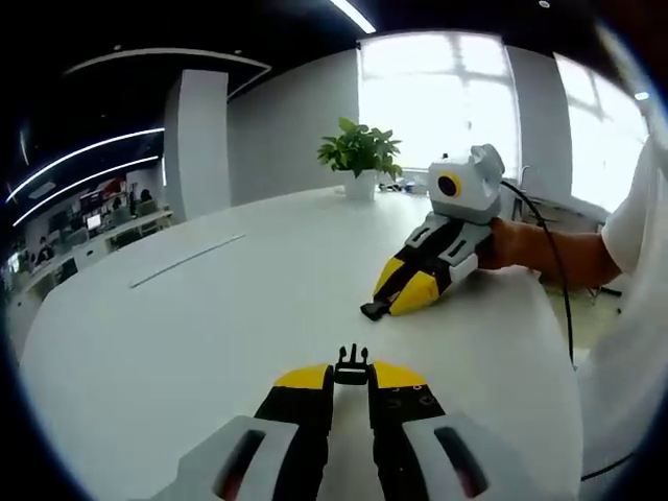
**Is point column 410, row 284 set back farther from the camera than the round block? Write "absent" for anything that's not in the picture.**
absent

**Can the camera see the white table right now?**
yep

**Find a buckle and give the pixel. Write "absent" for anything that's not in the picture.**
column 352, row 365

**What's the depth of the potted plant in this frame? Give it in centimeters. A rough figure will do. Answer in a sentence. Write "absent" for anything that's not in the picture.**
The distance between the lens and the potted plant is 81 cm.

